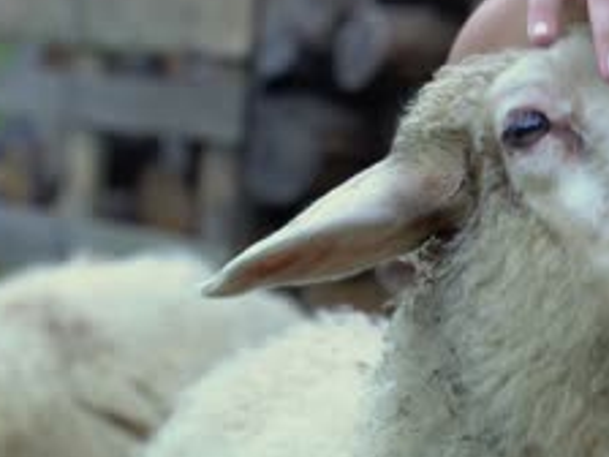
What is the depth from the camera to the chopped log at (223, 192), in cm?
589.5
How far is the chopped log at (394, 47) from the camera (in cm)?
531.6
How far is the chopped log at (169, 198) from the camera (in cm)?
680.7
